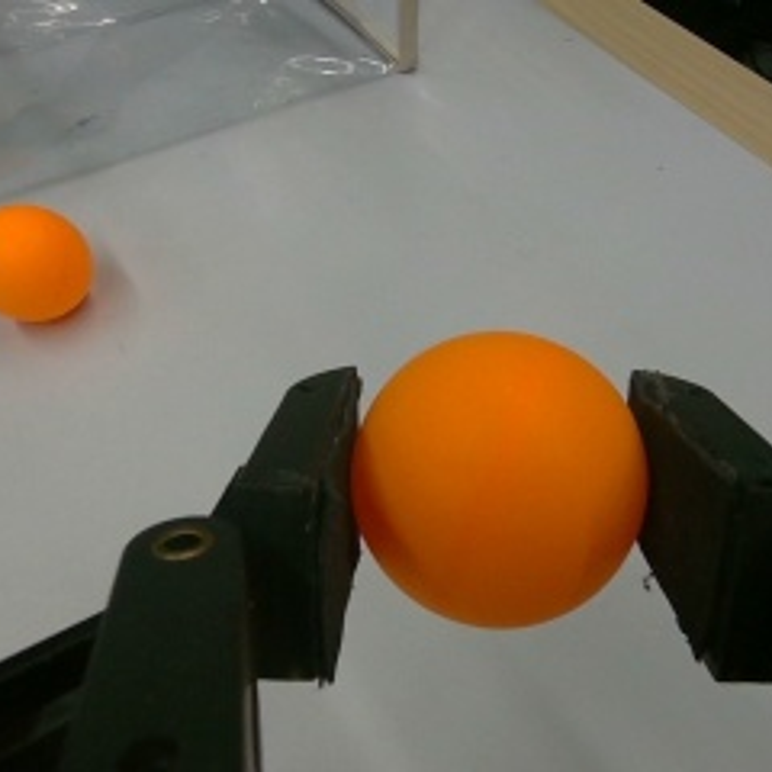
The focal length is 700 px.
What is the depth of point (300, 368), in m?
0.248
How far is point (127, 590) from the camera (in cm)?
6.3
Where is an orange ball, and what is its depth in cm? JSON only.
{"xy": [500, 455], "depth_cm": 8.2}
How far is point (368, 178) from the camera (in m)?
0.311
